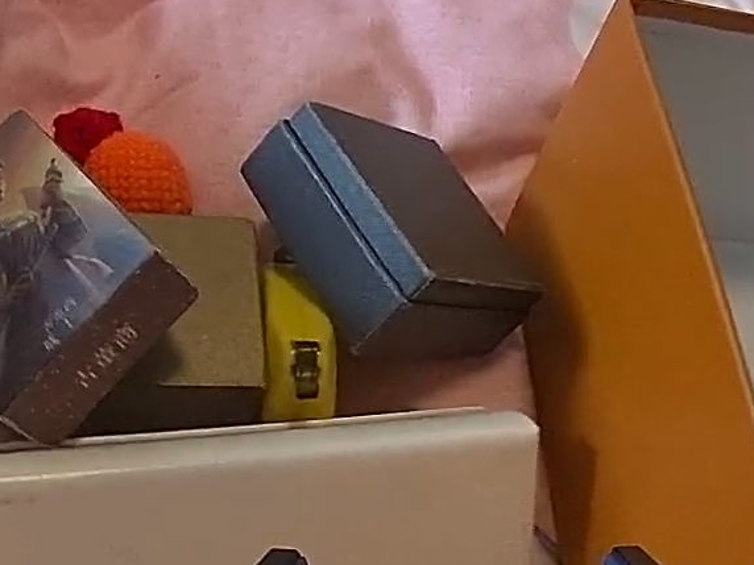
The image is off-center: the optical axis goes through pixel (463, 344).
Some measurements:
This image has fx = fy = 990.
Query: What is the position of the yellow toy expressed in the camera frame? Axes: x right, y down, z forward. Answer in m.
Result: (-0.042, 0.007, 0.260)
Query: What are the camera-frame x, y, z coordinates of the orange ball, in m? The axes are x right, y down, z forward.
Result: (-0.095, -0.048, 0.286)
